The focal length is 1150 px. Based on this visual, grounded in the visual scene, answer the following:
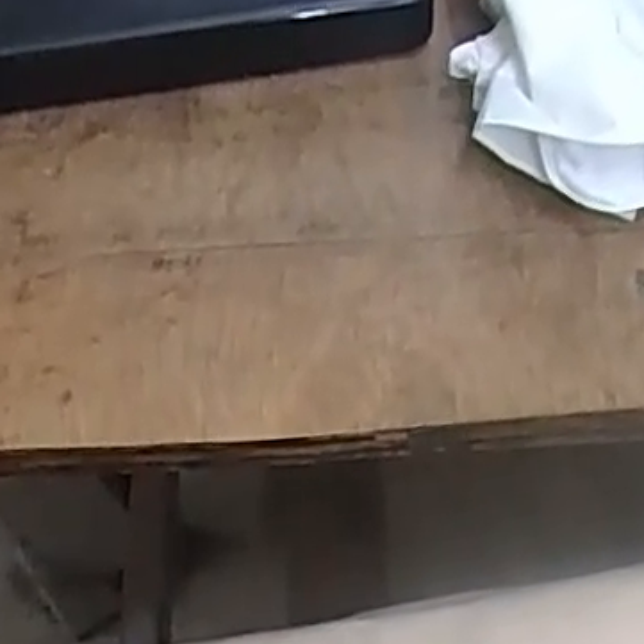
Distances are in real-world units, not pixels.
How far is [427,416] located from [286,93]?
10.9cm

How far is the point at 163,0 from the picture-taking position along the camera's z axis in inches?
12.42

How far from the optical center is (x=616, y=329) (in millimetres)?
283

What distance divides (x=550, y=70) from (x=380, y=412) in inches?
3.74

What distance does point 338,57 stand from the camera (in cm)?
32.9

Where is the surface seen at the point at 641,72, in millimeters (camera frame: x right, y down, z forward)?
(79, -62, 279)

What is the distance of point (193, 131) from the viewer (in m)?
0.32

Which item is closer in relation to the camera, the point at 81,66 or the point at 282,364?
the point at 282,364

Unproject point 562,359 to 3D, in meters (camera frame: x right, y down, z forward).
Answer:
(0.059, 0.009, 0.281)

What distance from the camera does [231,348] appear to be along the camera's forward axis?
28.6 cm

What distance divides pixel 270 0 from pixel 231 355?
10.0 centimetres

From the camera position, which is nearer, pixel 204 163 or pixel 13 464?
pixel 13 464

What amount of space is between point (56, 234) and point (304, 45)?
0.09 meters

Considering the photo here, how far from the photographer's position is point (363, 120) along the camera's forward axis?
32.3 centimetres

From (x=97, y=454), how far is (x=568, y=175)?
13.5cm

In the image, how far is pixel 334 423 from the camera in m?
0.28

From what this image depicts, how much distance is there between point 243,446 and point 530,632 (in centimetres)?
8.1

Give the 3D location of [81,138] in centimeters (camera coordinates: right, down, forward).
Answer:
(-6.7, -5.2, 32.4)

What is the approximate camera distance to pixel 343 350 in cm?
28.6

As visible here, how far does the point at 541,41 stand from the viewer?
11.16 inches
